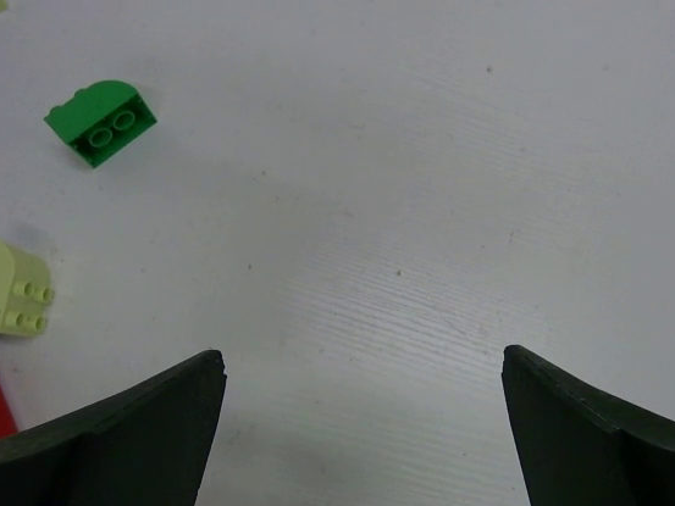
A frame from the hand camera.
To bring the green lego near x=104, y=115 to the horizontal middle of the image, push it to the right.
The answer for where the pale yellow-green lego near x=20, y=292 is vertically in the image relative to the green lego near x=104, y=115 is down.
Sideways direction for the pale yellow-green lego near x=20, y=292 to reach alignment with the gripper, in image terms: right.
